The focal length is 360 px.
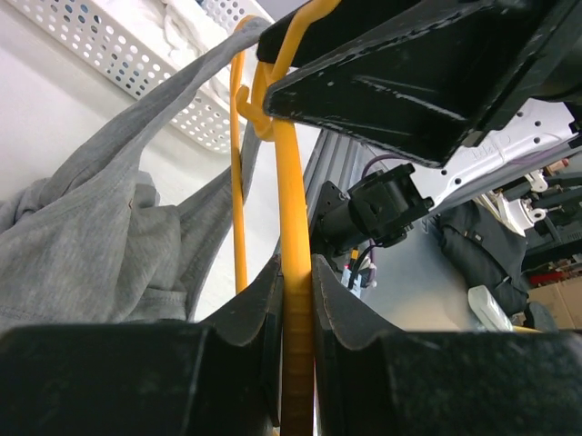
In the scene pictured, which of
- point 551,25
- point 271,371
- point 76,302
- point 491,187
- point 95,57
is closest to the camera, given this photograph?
point 271,371

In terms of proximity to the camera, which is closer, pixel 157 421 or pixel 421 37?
pixel 157 421

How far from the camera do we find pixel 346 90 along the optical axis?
0.451ft

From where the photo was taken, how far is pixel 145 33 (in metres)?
0.39

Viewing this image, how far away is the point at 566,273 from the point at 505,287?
8.243ft

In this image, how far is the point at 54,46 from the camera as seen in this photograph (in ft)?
1.12

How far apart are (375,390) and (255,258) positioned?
37.8 cm

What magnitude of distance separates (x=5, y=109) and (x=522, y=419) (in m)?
0.38

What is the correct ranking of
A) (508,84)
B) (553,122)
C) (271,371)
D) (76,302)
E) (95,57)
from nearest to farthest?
(271,371)
(508,84)
(76,302)
(95,57)
(553,122)

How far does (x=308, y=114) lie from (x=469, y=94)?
0.06 m

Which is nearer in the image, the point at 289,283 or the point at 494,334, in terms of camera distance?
the point at 494,334

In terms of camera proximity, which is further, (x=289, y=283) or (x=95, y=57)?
(x=95, y=57)

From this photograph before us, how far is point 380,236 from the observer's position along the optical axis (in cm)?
42.6

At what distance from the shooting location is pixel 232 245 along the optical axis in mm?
400

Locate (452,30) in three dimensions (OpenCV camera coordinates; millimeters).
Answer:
(55, -66, 122)

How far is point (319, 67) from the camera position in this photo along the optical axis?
13.1cm

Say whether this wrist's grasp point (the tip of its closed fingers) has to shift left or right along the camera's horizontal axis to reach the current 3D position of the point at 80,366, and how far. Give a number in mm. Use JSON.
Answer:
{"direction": "left", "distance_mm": 21}

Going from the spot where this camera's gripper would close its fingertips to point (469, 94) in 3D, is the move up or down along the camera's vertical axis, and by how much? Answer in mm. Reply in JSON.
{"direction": "up", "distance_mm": 67}

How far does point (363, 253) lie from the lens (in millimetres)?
523

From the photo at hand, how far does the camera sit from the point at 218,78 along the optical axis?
43.4 cm

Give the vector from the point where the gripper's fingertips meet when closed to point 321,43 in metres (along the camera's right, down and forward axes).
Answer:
(0.012, -0.104, 0.022)

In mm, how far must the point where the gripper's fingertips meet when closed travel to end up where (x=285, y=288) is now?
34

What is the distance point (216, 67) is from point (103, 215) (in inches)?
4.55

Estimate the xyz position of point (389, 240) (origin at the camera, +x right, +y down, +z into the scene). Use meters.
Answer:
(0.114, 0.026, 0.430)

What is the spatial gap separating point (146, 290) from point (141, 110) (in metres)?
0.12

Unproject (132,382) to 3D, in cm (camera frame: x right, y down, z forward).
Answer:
(-1.4, 1.5, 3.1)

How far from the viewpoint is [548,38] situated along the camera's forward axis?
11.7cm
